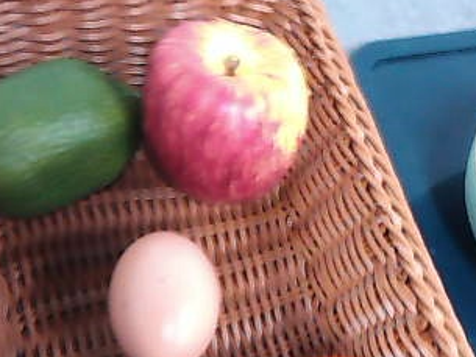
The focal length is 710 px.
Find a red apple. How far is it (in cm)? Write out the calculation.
Location: (227, 91)
Edge pixels: (226, 21), (226, 201)
Size in pixels = 201 - 21 = 180 px
Physical size ≈ 7.6 cm
Depth = focal length × physical size / size in pixels = 710 × 7.6 / 180 = 30.0 cm
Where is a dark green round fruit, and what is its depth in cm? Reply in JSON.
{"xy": [47, 134], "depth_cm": 27.5}
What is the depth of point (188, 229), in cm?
32.9
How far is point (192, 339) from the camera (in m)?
0.275
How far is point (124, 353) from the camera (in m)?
0.300
